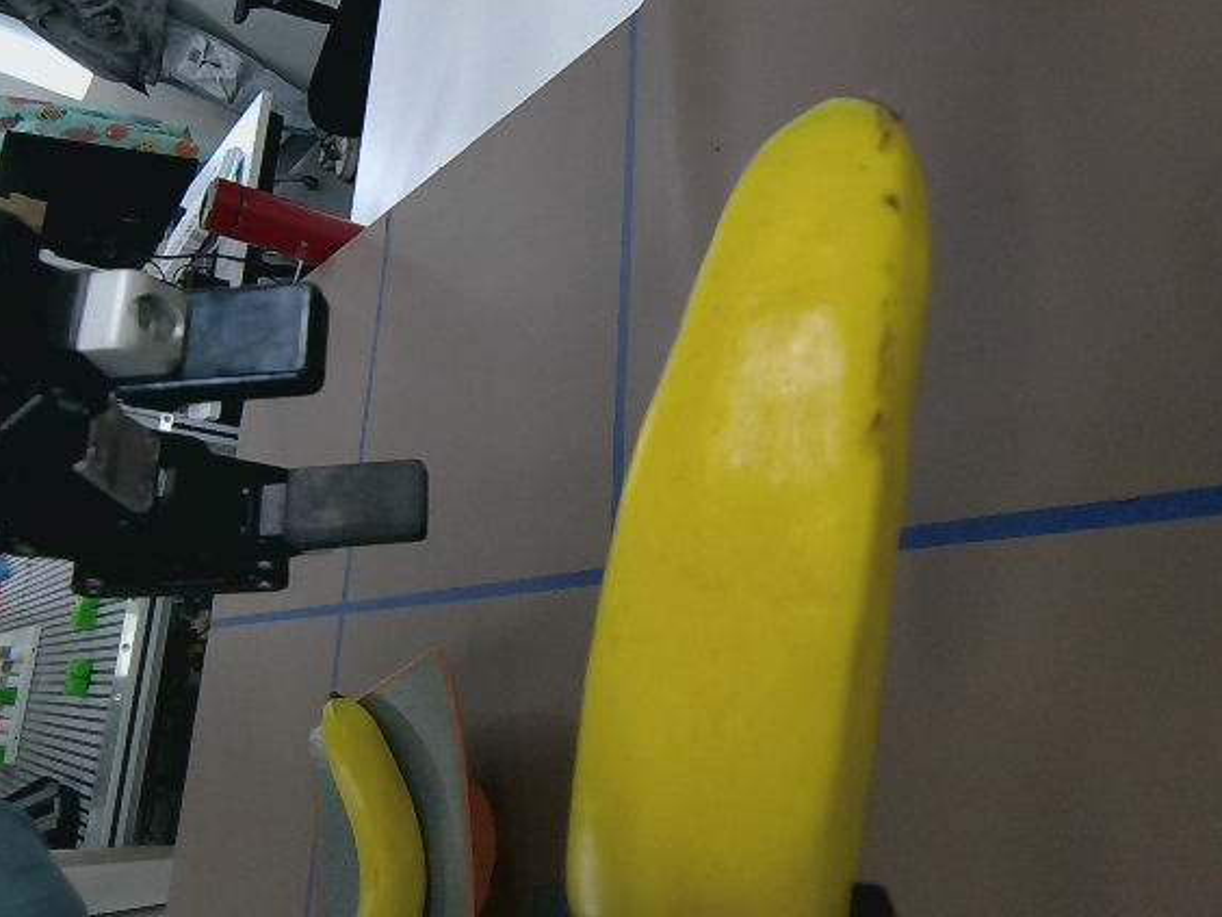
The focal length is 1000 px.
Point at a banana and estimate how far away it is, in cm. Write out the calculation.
Pixel: (742, 623)
Endpoints: (625, 497), (899, 530)
Size in pixels = sqrt((899 - 625)**2 + (530 - 497)**2) = 276 px
Real size ~ 3.6 cm
Depth = focal length * real size / size in pixels = 1000 * 3.6 / 276 = 13.0 cm
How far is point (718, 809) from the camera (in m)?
0.117
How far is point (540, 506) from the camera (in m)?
0.677
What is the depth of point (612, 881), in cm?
12.2
